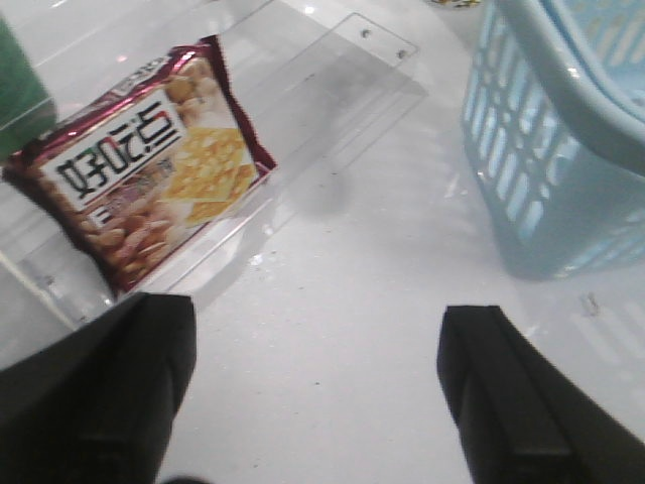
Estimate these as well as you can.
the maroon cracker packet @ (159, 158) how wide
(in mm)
136 mm
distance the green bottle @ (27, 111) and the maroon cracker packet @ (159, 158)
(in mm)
75 mm
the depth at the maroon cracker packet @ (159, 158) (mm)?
311 mm
